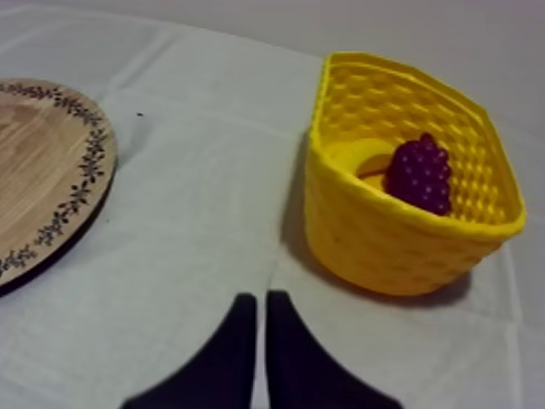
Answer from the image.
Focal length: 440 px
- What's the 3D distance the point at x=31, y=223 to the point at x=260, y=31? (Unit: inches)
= 17
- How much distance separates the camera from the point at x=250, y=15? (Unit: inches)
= 24
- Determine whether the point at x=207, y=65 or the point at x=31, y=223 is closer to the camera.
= point at x=31, y=223
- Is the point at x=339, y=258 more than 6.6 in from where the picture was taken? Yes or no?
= Yes.
